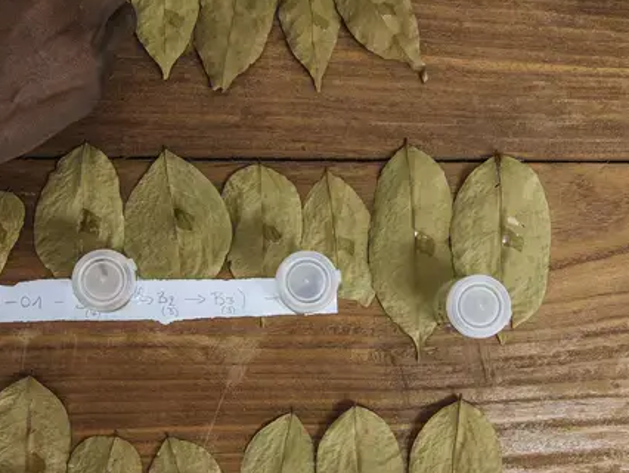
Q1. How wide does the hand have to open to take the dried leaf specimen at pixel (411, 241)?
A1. Approximately 3.3cm.

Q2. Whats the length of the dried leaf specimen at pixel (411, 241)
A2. Approximately 8.6cm.

